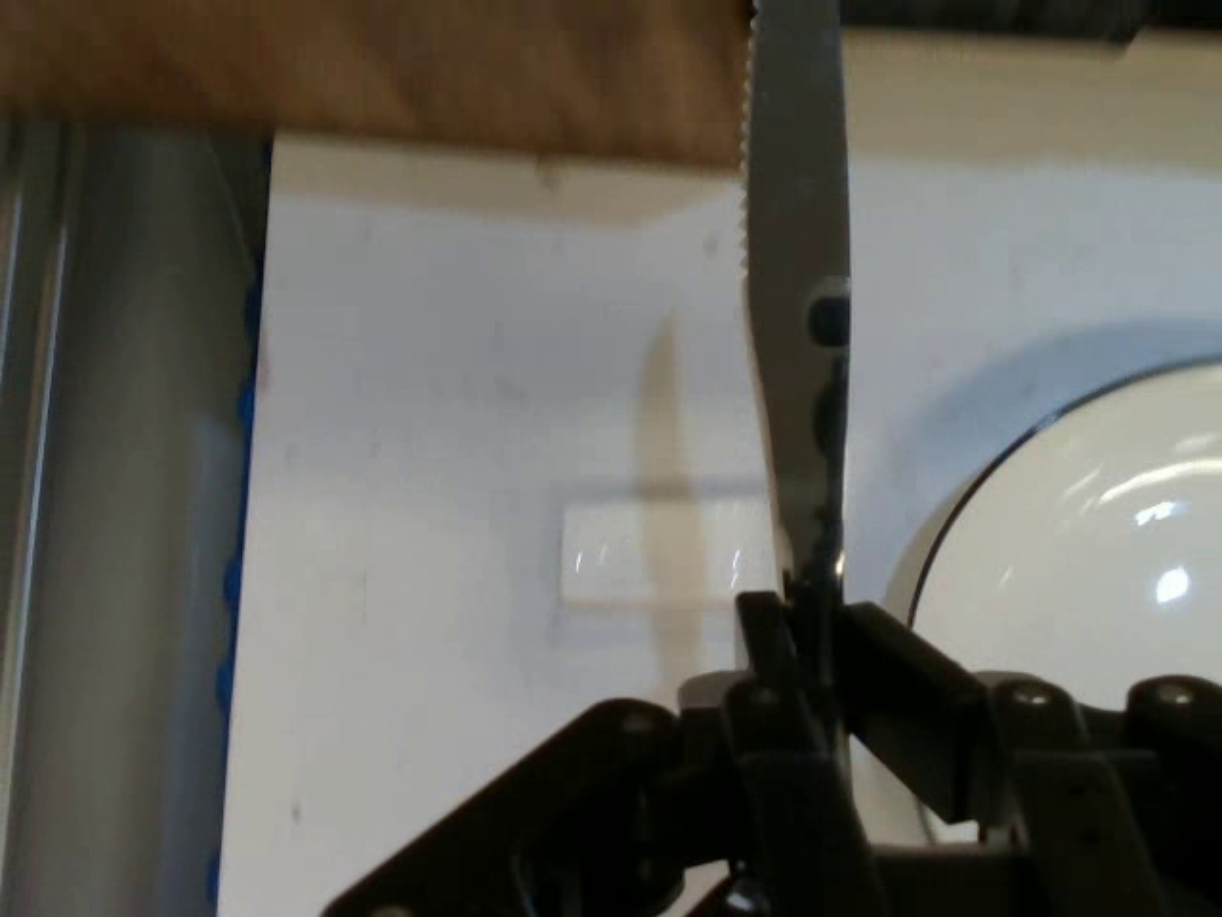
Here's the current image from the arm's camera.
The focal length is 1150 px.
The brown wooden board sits 0.333 m from the camera.
